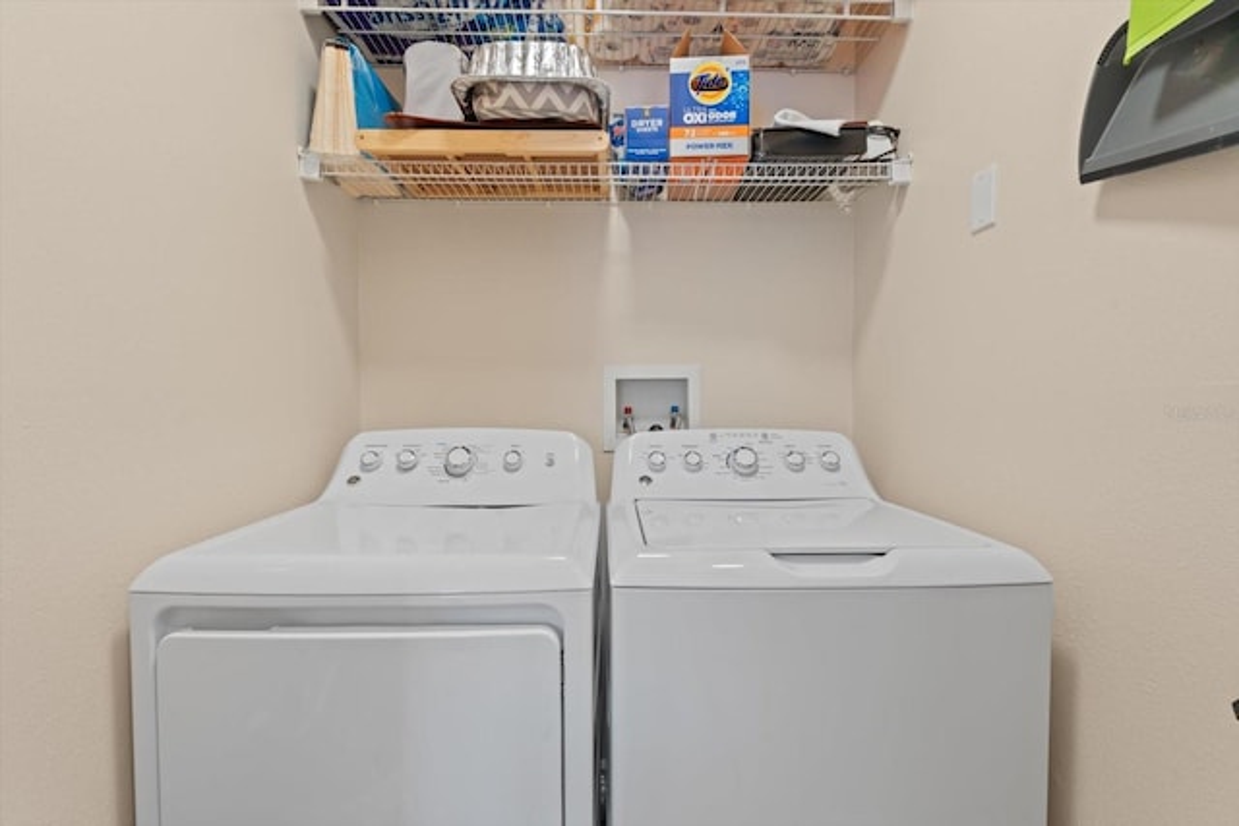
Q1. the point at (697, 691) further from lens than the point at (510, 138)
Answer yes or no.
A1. no

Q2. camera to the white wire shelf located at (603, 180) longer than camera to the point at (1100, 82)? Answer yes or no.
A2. yes

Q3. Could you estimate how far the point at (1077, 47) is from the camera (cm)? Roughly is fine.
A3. about 111 cm

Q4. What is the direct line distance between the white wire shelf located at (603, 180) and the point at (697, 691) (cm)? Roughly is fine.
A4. about 106 cm

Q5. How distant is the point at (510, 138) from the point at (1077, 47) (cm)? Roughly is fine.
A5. about 94 cm

